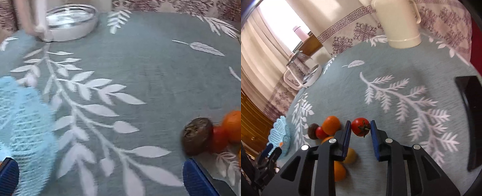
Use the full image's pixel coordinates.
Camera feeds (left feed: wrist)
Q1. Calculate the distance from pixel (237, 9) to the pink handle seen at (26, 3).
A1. 0.647 metres

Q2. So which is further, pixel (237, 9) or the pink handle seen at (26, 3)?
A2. Pixel (237, 9)

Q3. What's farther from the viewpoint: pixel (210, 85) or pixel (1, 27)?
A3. Pixel (1, 27)

